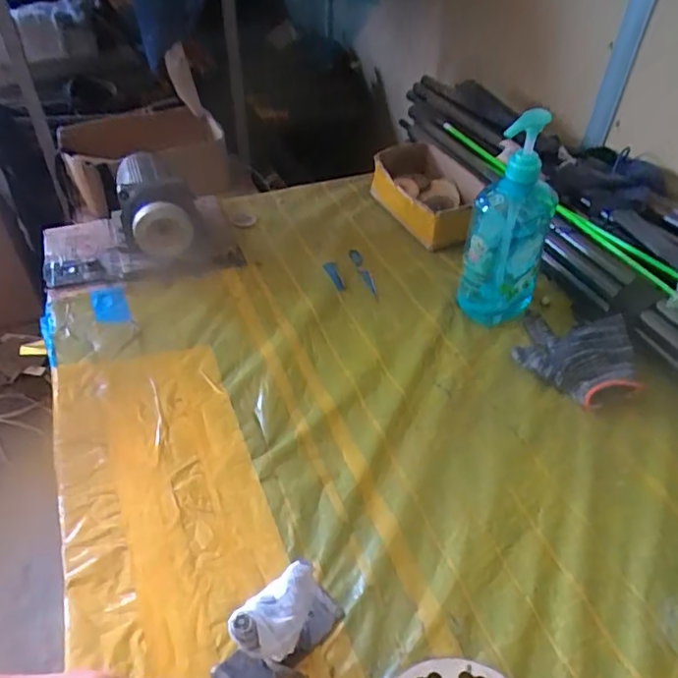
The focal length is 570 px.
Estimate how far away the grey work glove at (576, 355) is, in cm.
67.1
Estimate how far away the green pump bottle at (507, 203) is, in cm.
67.6
